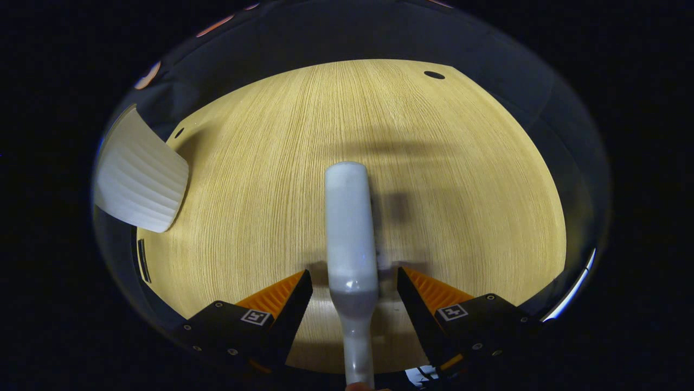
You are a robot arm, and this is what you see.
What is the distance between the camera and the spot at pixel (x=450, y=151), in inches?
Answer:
7.6 in
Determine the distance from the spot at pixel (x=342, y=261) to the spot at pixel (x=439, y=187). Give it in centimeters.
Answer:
13.7 cm
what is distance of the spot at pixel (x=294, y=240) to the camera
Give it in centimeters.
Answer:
17.2 cm
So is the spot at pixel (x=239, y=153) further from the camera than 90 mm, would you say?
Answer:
yes
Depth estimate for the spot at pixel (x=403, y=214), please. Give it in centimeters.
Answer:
16.9 cm
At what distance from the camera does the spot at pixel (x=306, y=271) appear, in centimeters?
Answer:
13.5 cm
